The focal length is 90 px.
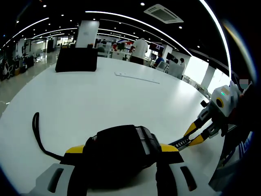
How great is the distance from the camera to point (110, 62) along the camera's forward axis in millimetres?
619

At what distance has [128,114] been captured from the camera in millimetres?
209

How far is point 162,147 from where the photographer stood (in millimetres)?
83

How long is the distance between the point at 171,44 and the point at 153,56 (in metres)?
2.484

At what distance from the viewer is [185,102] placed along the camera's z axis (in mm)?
385

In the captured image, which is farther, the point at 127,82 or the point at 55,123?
the point at 127,82

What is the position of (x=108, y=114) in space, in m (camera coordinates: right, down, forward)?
(-0.040, 0.028, 0.193)

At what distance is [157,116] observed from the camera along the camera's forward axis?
23.0 centimetres

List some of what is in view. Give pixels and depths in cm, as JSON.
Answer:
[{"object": "case", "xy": [120, 151], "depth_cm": 5.9}]

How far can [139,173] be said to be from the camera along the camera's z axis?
0.105 meters

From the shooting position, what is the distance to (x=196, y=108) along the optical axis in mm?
373

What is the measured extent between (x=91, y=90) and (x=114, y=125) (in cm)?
13.8

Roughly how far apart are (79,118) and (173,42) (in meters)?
6.757

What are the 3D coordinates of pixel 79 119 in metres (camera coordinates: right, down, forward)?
(-0.097, 0.035, 0.160)

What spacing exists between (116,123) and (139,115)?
6.6cm

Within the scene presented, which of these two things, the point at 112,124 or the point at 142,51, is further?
the point at 142,51

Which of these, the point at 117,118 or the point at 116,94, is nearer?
the point at 117,118

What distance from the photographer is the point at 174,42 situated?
13.729 ft
